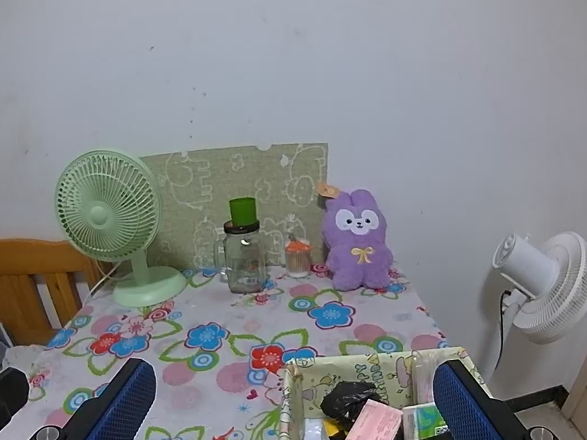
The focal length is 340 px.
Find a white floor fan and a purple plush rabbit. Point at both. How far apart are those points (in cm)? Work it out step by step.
White floor fan: pixel (554, 279), depth ~ 62.5 cm
Purple plush rabbit: pixel (353, 227), depth ~ 68.4 cm
Difference across the image ~ 49.4 cm
Depth difference = 68.4 - 62.5 = 5.9 cm
Straight-line distance = sqrt(difference across the image**2 + depth difference**2) = sqrt(49.4**2 + 5.9**2) = 49.8 cm
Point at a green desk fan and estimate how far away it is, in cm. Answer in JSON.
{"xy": [106, 194], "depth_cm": 51.9}
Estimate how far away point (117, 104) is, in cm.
65.8
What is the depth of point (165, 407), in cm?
40.2
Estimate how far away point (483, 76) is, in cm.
64.3
